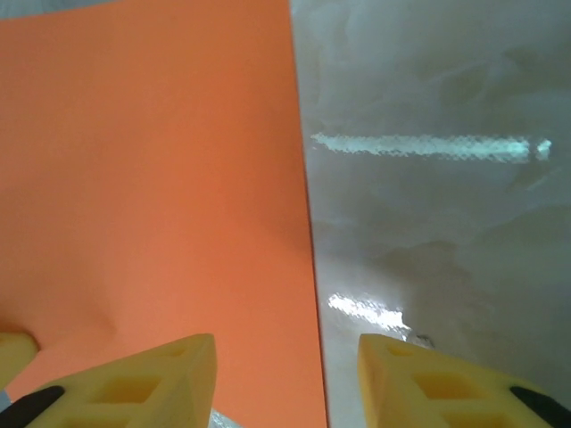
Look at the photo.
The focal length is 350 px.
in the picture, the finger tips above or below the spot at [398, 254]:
Below.
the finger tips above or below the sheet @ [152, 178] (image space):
Below.
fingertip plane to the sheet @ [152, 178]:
2.8 inches.
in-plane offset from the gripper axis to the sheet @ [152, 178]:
2.2 inches to the left; 0.9 inches up.
